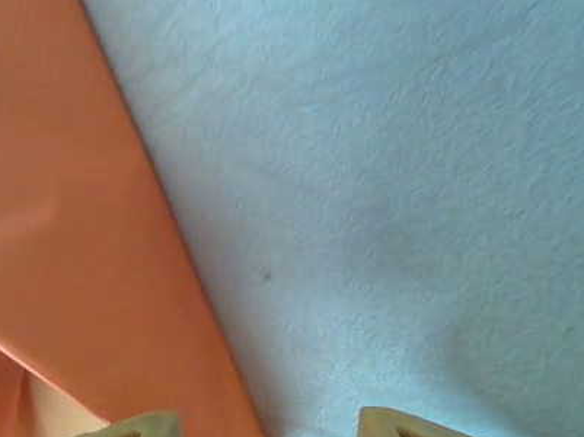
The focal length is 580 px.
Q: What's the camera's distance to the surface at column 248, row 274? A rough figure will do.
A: 13 centimeters.
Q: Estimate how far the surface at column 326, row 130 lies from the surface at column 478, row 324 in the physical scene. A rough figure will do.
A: 4 centimeters.
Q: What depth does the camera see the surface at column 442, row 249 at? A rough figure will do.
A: 10 centimeters.
